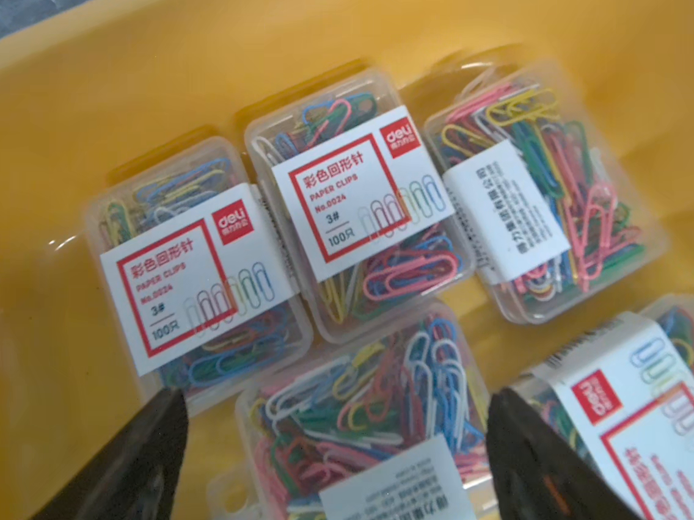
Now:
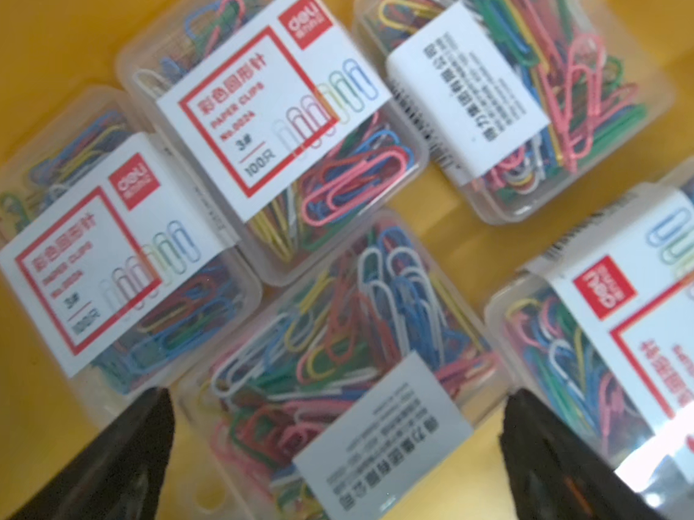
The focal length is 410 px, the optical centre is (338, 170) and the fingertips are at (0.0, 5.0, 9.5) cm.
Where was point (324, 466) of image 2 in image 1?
[343, 508]
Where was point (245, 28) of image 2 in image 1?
[353, 131]
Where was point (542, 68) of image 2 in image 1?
[566, 201]
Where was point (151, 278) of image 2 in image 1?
[230, 305]
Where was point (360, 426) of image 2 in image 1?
[381, 483]
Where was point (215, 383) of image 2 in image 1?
[269, 405]
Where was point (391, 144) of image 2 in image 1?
[446, 249]
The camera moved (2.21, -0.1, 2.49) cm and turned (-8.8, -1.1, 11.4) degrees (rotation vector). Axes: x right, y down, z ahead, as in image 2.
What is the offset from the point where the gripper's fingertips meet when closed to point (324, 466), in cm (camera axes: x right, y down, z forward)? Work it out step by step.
Same point in image 1: (343, 508)
Lens distortion: small
Without the rotation = (343, 508) rotated by (8.8, 1.1, -11.4) degrees = (404, 407)
Parallax in x = 404 - 324 = 80 px
Pixels from centre = 404 - 338 = 66 px
Depth = (focal length * move right - pixels from centre * move ahead) / parallax = (410 * 2.21 - 66 * 2.49) / 80 = (906.1 - 164.34) / 80 = 741.76 / 80 = 9.3 cm
Right of the camera: about -0.3 cm
Down from the camera: about 6.3 cm
From the fingertips = (right, down, depth) - fingertips = (-0.3, 6.3, 9.3) - (0.0, 5.0, 9.5) = (-0.3, 1.3, -0.2) cm
Between the fingers? yes
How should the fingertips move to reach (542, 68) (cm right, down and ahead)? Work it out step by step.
Same point in image 1: (566, 201)
Lens distortion: small
Without the rotation = (566, 201) rotated by (8.8, 1.1, -11.4) degrees = (574, 91)
Parallax in x = 574 - 542 = 32 px
Pixels from centre = 574 - 338 = 236 px
Depth = (focal length * move right - pixels from centre * move ahead) / parallax = (410 * 2.21 - 236 * 2.49) / 32 = (906.1 - 587.64) / 32 = 318.46 / 32 = 10.0 cm
Right of the camera: about 4.9 cm
Down from the camera: about -2.3 cm
From the fingertips = (right, down, depth) - fingertips = (4.9, -2.3, 10.0) - (0.0, 5.0, 9.5) = (4.9, -7.3, 0.5) cm
Between the fingers? no
